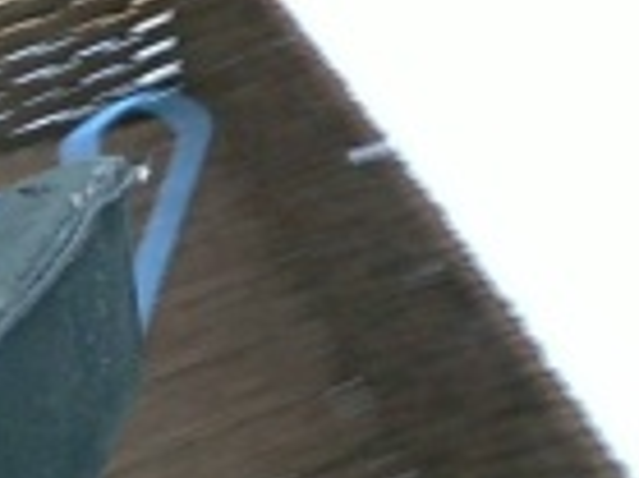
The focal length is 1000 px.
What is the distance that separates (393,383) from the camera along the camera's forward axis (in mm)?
268

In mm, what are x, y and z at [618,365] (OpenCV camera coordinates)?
(100, 42, 331)

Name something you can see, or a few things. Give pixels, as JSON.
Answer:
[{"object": "hanger", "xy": [140, 112]}]

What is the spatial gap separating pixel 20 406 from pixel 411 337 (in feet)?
0.564

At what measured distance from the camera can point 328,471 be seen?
29.3 cm

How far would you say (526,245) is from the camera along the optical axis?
368 mm

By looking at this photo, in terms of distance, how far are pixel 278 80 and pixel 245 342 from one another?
0.090 m

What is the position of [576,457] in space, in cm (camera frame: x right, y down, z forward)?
(4.4, 3.7, 17.1)

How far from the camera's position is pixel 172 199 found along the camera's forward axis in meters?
0.371

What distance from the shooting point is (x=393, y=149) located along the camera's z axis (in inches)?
8.64

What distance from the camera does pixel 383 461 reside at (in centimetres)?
29.2

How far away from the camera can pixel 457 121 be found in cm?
41.9

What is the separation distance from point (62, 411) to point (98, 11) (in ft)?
1.035

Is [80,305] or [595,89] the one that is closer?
[80,305]

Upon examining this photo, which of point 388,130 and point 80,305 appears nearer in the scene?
point 80,305

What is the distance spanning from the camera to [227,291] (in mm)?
340

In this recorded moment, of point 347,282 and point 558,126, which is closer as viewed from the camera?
point 347,282

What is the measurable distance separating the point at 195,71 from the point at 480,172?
0.119m
